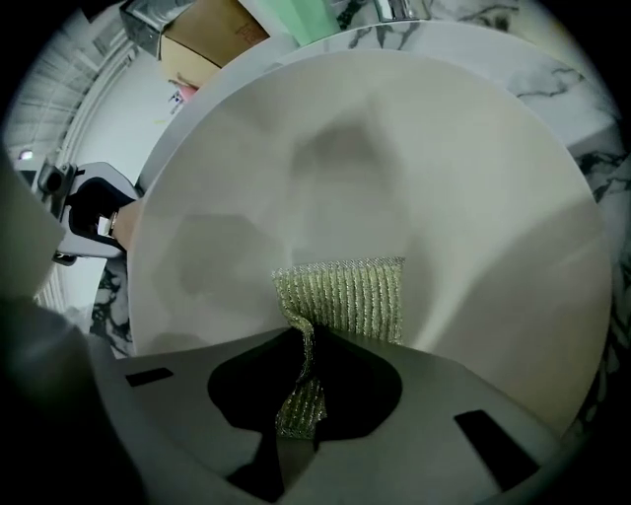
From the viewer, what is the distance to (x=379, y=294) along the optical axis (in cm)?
10.5

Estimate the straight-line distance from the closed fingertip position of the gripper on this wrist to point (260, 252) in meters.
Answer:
0.074

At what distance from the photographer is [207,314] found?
0.421 ft

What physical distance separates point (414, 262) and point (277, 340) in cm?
11.2

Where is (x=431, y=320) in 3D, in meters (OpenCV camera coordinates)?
(0.086, 0.049, 0.087)

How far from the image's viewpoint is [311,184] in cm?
14.2

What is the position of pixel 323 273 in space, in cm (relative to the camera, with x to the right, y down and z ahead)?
(0.8, 1.6, 11.1)

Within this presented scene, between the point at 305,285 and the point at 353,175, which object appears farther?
the point at 353,175

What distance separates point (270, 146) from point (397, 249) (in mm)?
149

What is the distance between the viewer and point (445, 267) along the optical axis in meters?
0.091

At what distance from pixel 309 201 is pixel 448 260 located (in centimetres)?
13.2

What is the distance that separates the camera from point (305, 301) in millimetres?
107

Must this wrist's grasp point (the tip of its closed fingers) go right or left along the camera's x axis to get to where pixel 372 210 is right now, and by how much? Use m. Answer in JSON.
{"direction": "right", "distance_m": 0.061}

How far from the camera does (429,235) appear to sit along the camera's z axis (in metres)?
0.101

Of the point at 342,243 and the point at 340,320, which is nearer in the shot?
the point at 340,320

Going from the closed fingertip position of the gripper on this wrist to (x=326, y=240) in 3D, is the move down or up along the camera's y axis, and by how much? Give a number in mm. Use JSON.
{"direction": "up", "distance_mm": 65}

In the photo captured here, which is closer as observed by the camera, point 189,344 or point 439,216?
point 439,216

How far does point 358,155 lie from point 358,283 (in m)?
0.123

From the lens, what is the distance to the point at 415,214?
11.0cm

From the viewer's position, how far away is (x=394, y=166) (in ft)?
0.396

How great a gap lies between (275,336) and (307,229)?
99mm

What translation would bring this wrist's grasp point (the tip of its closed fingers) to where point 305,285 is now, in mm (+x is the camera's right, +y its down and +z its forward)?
(1, -29, 3)

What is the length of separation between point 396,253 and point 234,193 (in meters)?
0.153

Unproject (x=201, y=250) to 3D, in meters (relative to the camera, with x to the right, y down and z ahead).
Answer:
(-0.100, -0.003, 0.116)

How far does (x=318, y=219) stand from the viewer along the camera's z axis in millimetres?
144
